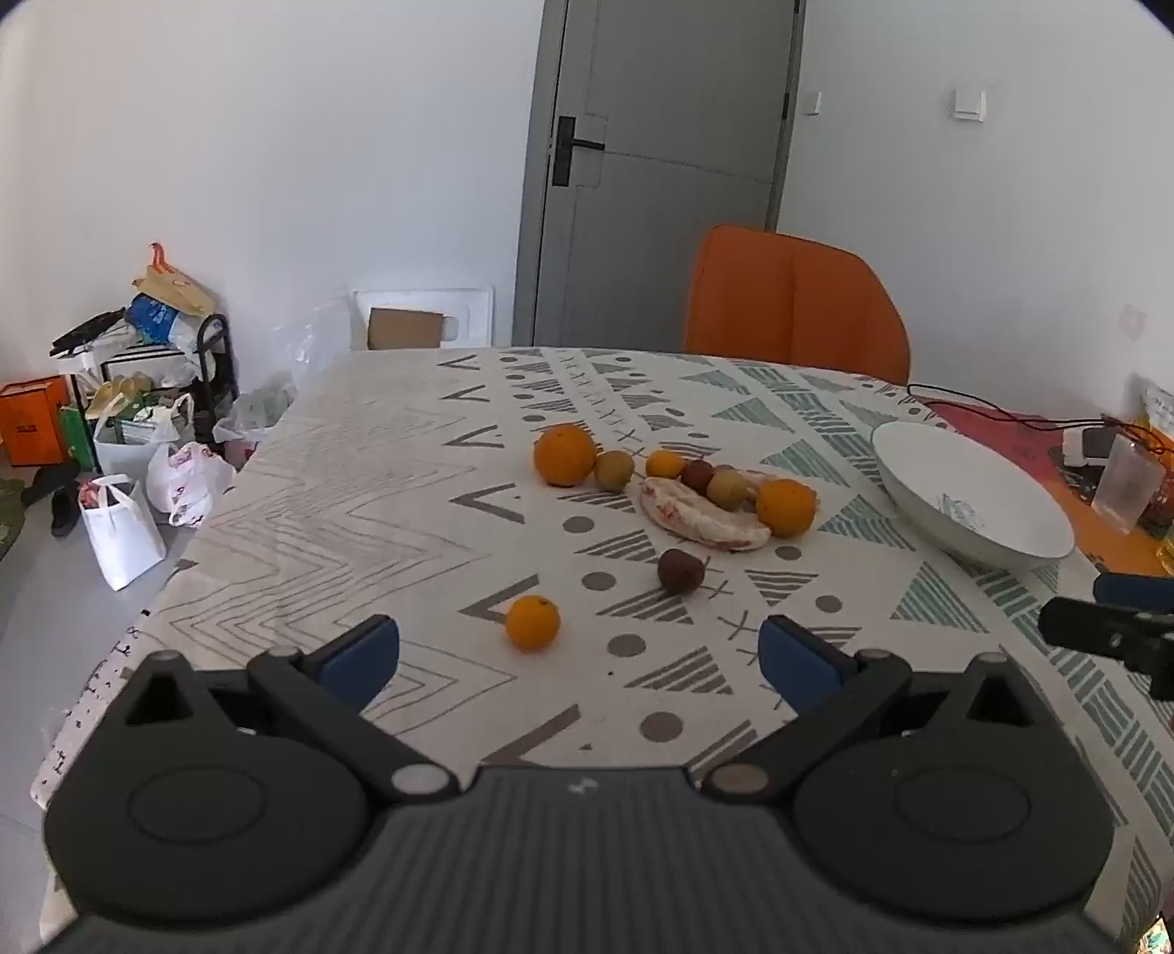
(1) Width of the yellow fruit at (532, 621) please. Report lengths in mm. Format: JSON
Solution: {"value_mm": 24}
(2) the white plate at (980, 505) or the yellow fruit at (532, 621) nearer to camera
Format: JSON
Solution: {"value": "yellow fruit"}
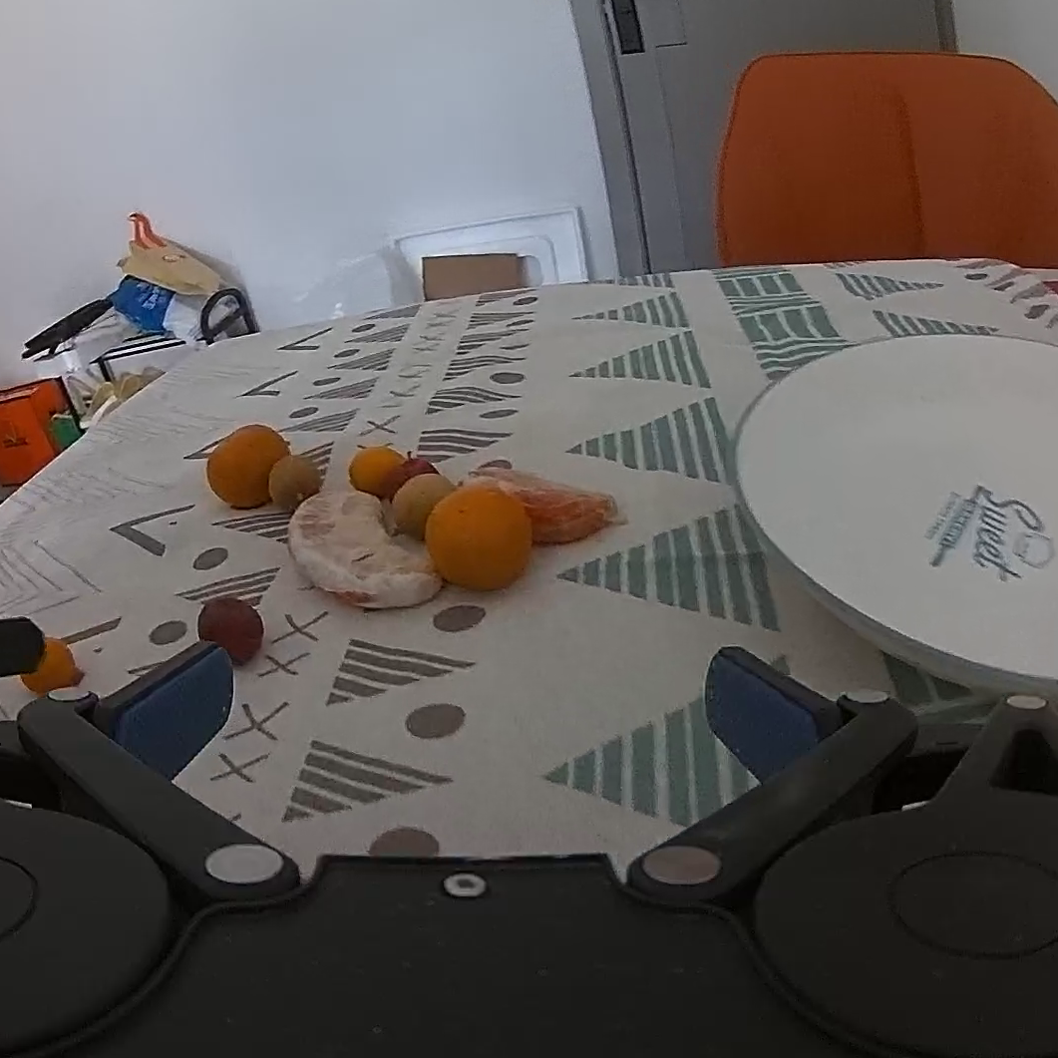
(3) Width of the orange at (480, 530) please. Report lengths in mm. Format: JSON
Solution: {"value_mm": 38}
